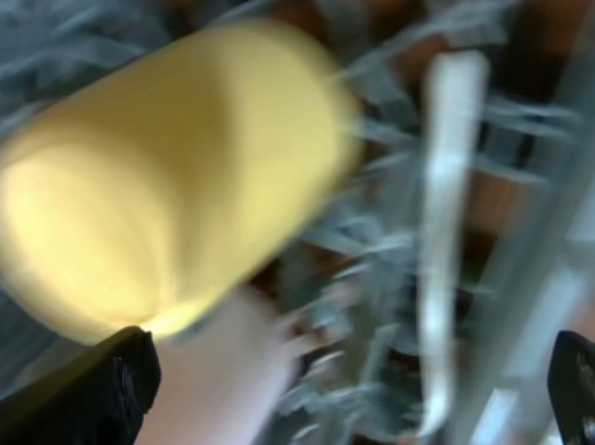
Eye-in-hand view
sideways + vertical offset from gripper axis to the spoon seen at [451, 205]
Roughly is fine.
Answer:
41 millimetres to the right; 23 millimetres down.
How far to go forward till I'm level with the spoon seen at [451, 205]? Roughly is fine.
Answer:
104 millimetres.
